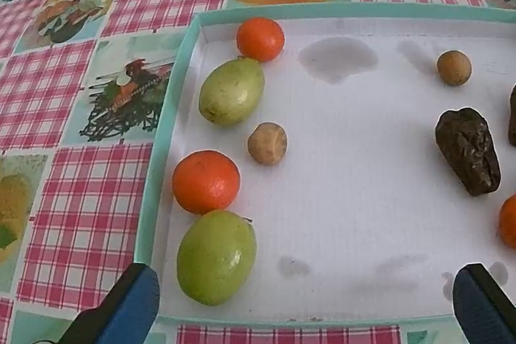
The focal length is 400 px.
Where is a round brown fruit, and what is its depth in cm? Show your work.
Location: (266, 144)
Endpoints: (256, 160), (281, 127)
Span in pixels = √((281 − 256)² + (160 − 127)²) = 41 px
True span ≈ 2.6 cm
Depth = focal length × true span / span in pixels = 400 × 2.6 / 41 = 25.4 cm
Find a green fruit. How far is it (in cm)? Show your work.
Location: (219, 248)
Endpoints: (182, 240), (249, 274)
Span in pixels = √((249 − 182)² + (274 − 240)²) = 75 px
True span ≈ 3.8 cm
Depth = focal length × true span / span in pixels = 400 × 3.8 / 75 = 20.3 cm
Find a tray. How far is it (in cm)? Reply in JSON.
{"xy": [365, 221], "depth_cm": 23.3}
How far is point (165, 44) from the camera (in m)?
0.33
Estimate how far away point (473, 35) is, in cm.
31.4
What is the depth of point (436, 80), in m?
0.29
